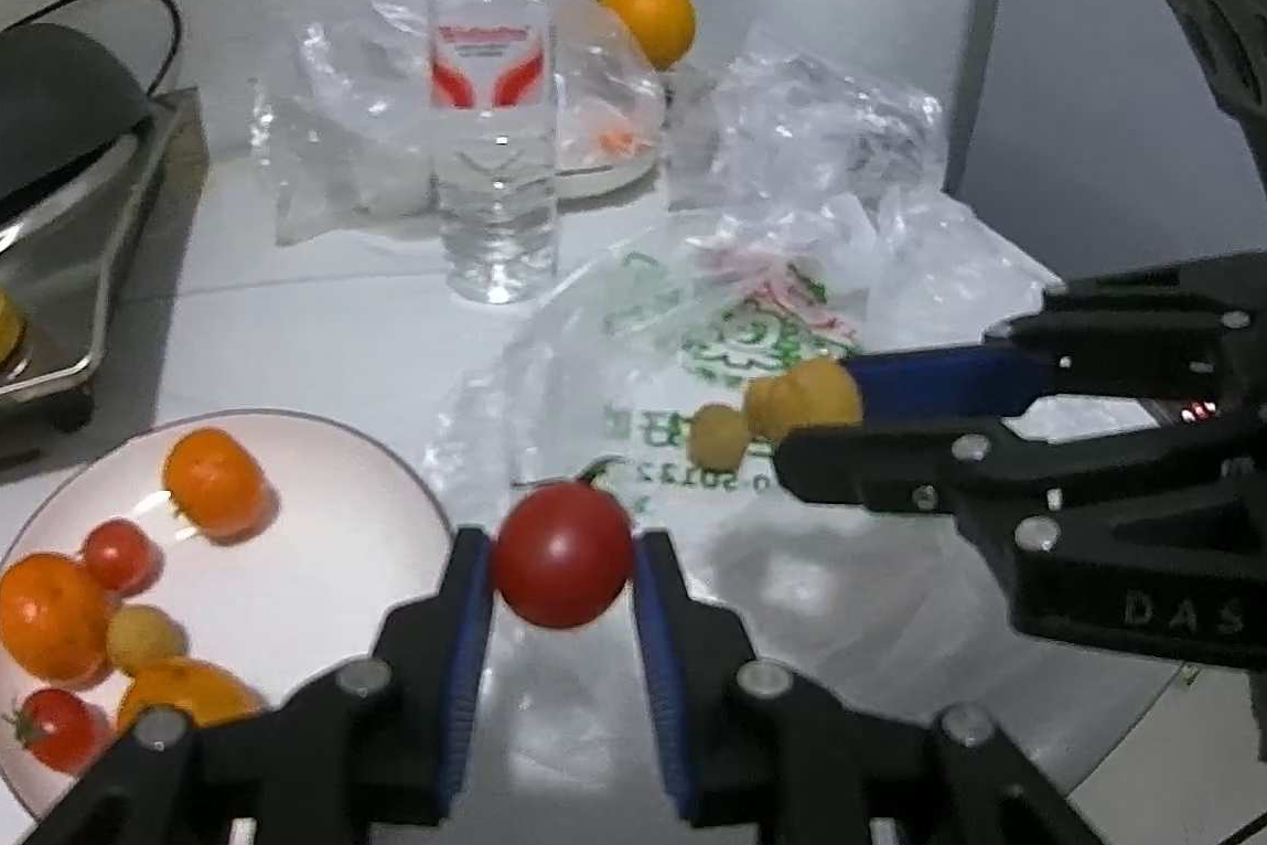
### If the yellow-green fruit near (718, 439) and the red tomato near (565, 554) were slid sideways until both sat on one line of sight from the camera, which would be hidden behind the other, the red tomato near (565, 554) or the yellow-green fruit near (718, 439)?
the yellow-green fruit

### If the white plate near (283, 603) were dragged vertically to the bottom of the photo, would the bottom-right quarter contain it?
no

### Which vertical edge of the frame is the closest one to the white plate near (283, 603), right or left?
left

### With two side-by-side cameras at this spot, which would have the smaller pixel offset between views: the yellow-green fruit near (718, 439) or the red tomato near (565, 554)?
the yellow-green fruit

